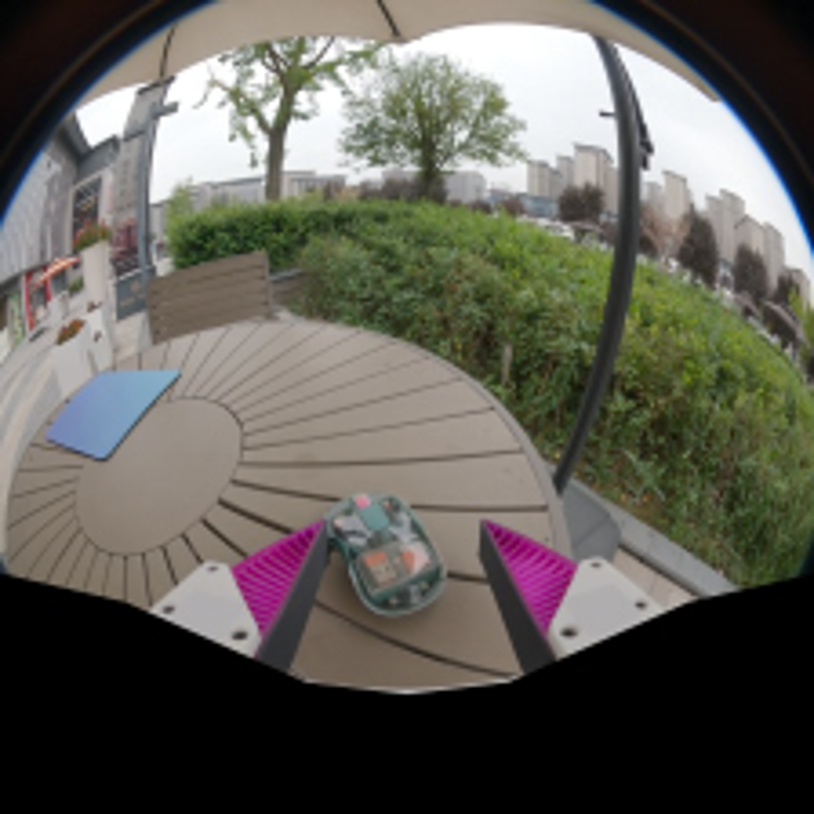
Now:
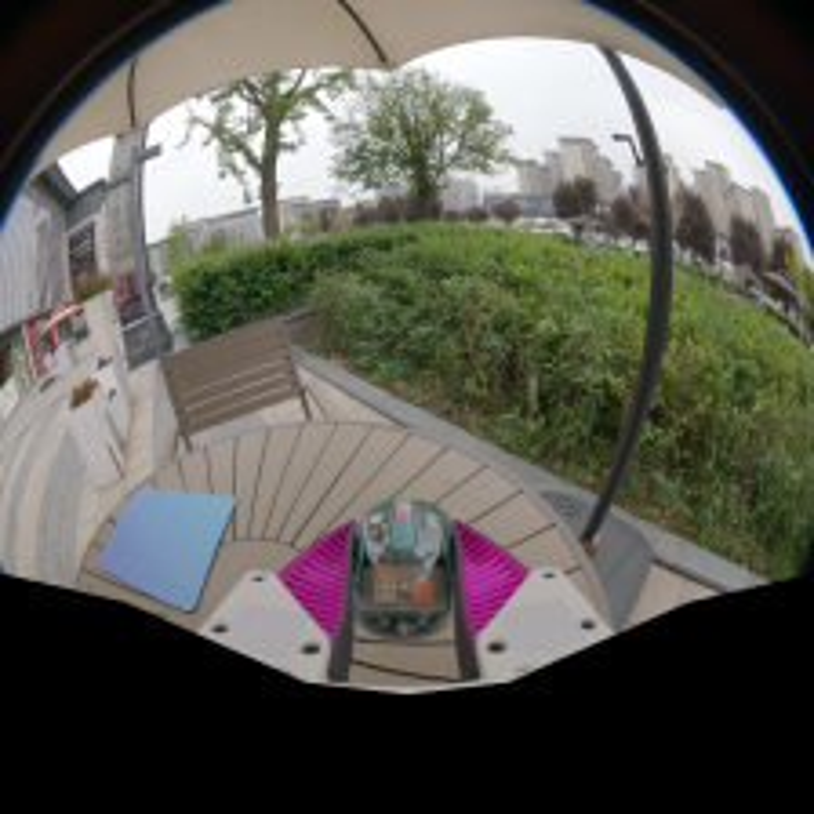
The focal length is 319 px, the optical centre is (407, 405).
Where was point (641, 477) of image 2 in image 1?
[611, 457]
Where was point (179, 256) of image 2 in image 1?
[179, 215]
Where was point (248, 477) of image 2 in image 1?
[198, 358]
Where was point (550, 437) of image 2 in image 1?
[520, 408]
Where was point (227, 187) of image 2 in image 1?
[235, 150]
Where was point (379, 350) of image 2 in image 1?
[361, 313]
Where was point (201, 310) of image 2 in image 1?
[193, 262]
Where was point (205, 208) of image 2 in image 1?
[211, 172]
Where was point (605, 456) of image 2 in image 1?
[574, 432]
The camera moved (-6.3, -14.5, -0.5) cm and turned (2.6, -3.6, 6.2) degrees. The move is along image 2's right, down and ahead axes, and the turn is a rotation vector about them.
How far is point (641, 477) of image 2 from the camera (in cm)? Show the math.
Same point in image 1: (611, 457)
Lens distortion: too large to triangulate
Estimated depth ≈ 110.4 cm
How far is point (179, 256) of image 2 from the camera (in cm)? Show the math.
Same point in image 1: (179, 215)
Lens distortion: too large to triangulate
Estimated depth ≈ 385.3 cm
